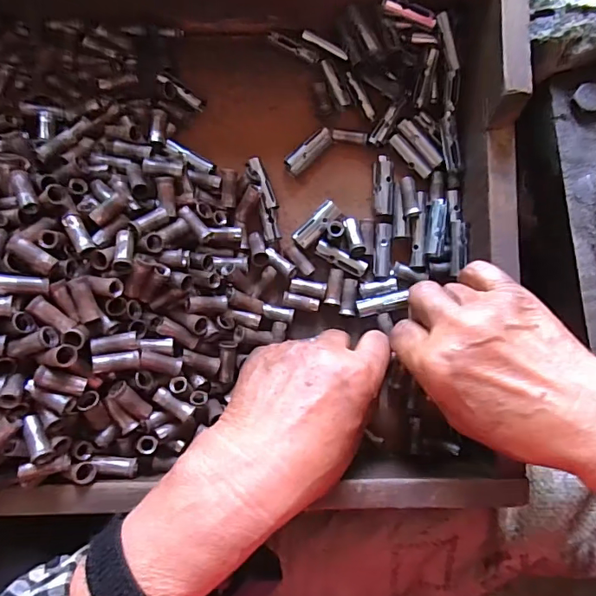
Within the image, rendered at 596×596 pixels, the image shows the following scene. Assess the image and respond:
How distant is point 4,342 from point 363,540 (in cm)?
24.8

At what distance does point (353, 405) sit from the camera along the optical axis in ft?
0.836

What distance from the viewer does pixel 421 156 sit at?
331 mm

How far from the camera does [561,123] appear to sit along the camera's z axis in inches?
12.12

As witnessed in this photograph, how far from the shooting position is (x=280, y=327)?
32.9 centimetres

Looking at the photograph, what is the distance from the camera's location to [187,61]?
1.151ft

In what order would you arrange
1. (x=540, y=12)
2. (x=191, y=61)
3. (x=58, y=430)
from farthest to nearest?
(x=191, y=61) > (x=540, y=12) > (x=58, y=430)

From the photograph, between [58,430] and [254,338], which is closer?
[58,430]

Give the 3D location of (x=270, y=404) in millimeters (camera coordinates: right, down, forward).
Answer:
(-14, 55, 255)

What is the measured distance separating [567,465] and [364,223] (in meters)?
0.187

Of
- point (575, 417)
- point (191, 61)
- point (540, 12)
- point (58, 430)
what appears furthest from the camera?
point (191, 61)

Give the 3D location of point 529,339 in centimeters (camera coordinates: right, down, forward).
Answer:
(11.6, 2.1, 24.0)

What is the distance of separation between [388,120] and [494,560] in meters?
0.298

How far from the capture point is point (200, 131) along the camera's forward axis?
34.0 centimetres

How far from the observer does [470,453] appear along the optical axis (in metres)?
0.308

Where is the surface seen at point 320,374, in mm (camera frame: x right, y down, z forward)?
(12, 41, 258)

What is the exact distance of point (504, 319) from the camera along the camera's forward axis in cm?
24.4

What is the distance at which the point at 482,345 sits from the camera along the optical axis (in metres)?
0.238

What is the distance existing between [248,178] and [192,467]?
18.7 centimetres

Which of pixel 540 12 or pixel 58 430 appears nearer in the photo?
pixel 58 430

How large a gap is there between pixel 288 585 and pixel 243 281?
0.658 ft

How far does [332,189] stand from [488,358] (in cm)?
16.6
